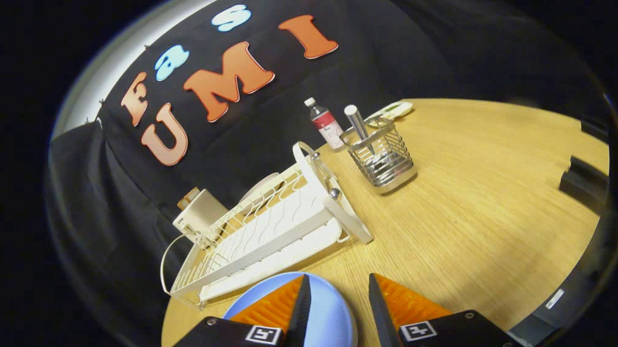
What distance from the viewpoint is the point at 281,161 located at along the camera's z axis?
84.6cm

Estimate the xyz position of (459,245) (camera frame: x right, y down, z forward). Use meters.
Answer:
(0.142, 0.076, 0.140)

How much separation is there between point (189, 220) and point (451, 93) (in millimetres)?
1216

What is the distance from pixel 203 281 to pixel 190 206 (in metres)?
0.381

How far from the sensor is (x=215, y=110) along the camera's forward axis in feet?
2.459

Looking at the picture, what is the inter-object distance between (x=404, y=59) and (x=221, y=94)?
783 mm

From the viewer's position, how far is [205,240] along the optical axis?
1.481 ft

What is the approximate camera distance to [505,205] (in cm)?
13.3

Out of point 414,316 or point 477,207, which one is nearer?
point 414,316

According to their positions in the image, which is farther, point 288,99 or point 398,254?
point 288,99

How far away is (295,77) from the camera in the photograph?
2.360ft

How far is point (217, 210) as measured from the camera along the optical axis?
2.252 ft

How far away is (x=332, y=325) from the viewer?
0.137m

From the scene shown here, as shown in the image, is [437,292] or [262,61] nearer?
[437,292]

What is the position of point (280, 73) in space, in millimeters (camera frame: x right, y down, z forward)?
(-127, -461, 709)

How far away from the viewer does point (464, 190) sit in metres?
0.198

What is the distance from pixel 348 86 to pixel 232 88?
1.537ft

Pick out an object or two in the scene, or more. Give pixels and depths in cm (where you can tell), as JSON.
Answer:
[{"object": "white dish rack", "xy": [267, 236]}, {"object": "white box", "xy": [200, 212], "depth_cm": 58.5}, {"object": "pale blue plate", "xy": [329, 335], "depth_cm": 12.8}, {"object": "spoon", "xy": [358, 123]}, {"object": "wooden table", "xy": [476, 224], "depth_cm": 14.5}, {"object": "red label", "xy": [324, 123], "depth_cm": 54.2}]
